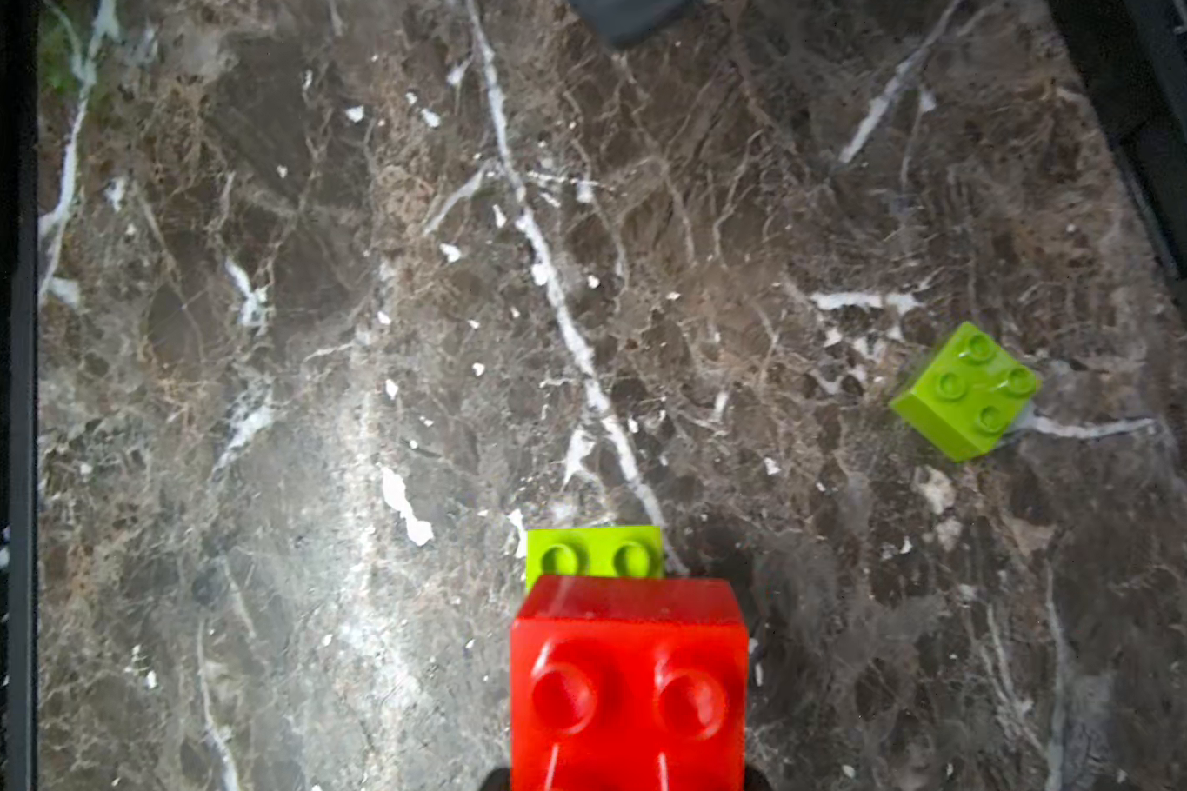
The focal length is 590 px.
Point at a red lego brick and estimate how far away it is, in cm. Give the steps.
Location: (628, 654)
Edges: (511, 769), (743, 769)
Size in the image = 743 − 511 = 232 px
Actual size ≈ 3.0 cm
Distance = focal length × actual size / size in the image = 590 × 3.0 / 232 = 7.6 cm
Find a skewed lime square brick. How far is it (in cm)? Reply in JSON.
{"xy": [970, 393], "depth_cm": 19.6}
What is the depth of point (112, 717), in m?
0.208
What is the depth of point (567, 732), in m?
0.074
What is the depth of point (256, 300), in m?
0.227
